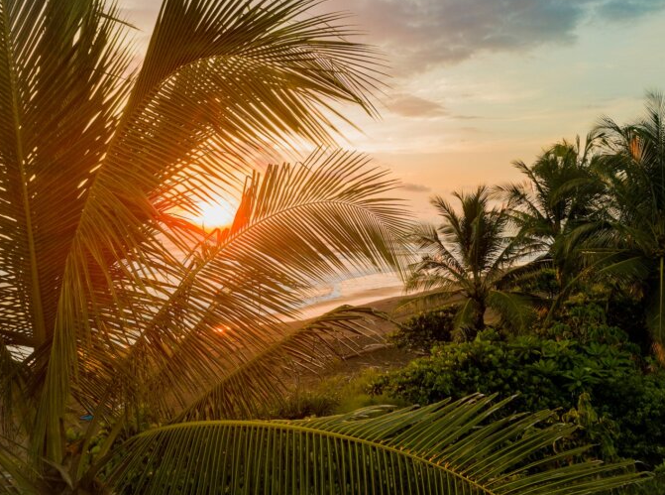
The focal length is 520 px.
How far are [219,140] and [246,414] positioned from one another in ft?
6.15

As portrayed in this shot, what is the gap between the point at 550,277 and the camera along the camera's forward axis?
45.7 ft

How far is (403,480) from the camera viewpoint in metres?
2.17

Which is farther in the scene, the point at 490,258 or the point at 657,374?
the point at 490,258

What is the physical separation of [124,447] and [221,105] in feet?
6.65

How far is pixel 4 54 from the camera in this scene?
8.38 feet

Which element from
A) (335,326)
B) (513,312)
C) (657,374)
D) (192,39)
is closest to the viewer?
(192,39)

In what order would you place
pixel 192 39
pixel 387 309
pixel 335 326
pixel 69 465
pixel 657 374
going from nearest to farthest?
1. pixel 192 39
2. pixel 69 465
3. pixel 335 326
4. pixel 657 374
5. pixel 387 309

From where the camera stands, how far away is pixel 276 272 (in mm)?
3455

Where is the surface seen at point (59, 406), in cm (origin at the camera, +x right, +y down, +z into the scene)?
(-140, 82, 270)

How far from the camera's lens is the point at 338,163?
3751 millimetres

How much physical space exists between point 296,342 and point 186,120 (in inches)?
66.2

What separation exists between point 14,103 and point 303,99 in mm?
1411

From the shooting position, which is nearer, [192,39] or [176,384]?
[192,39]

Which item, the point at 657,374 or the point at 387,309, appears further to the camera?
the point at 387,309

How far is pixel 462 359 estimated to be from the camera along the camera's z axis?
7264 mm

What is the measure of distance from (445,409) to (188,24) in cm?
210

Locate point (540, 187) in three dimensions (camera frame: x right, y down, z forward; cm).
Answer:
(636, -182, 1561)

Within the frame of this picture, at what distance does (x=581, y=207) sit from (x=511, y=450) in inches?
548

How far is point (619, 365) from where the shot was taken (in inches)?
298

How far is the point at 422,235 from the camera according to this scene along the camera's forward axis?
44.1 ft

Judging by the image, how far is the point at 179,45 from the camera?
8.11 feet

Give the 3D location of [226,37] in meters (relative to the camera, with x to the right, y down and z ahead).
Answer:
(-0.50, -0.99, 2.45)
